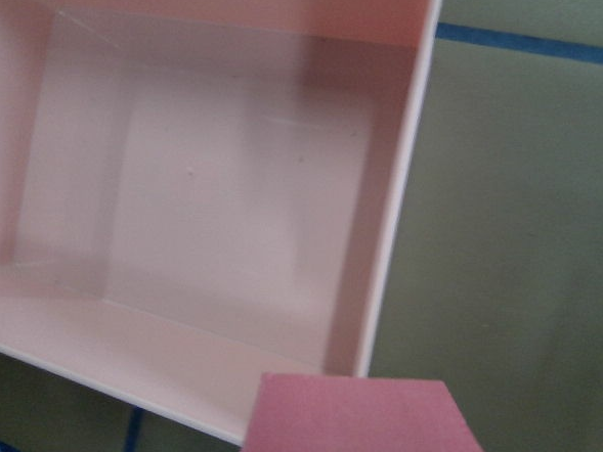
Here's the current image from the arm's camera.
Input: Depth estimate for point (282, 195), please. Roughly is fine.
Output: Roughly 33 cm.
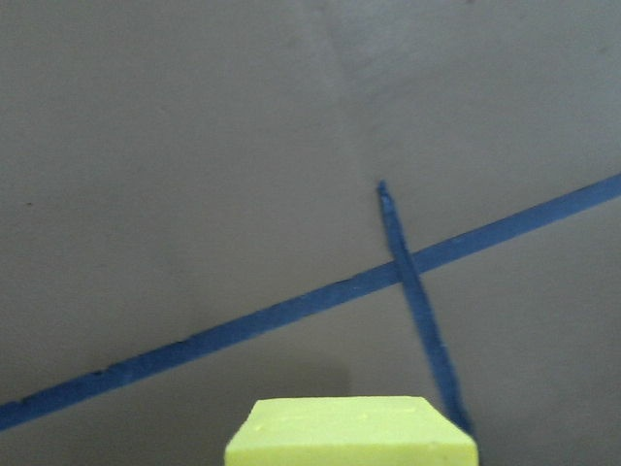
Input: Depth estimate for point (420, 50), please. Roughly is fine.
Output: Roughly 21 cm.
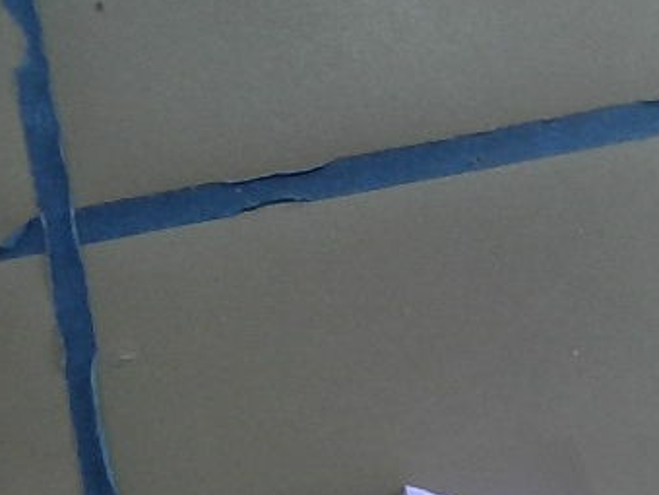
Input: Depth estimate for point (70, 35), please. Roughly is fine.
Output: Roughly 25 cm.
